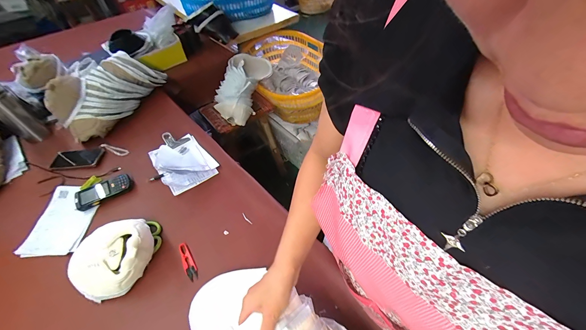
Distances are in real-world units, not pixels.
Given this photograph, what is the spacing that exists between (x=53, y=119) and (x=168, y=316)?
915 mm

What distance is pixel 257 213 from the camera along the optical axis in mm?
706

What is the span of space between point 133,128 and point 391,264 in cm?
103.6

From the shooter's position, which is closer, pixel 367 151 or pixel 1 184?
pixel 367 151

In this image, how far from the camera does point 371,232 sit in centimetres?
26.1

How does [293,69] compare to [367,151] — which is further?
[293,69]

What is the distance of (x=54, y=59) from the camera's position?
934 mm

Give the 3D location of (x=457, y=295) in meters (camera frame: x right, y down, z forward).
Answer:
(0.139, 0.110, 0.210)

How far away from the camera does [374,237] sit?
0.857 ft

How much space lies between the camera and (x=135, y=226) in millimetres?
602

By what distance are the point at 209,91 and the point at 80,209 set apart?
775 mm

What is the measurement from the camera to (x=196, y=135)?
109.8 cm

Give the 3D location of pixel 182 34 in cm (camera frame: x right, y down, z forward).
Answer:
(-50.4, -59.6, 113.9)

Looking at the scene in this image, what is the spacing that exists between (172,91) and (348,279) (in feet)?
3.436

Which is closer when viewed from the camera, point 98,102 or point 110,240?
point 110,240

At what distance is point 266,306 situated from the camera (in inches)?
15.89

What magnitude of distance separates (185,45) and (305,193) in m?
1.077

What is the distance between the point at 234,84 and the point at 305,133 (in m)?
0.486

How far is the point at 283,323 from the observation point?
1.358 ft

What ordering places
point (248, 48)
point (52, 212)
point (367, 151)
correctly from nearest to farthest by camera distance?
point (367, 151)
point (52, 212)
point (248, 48)

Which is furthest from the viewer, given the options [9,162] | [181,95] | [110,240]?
[181,95]

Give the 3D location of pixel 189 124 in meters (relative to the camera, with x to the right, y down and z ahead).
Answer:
(-0.477, -0.187, 1.145)

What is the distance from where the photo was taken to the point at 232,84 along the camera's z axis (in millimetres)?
1160
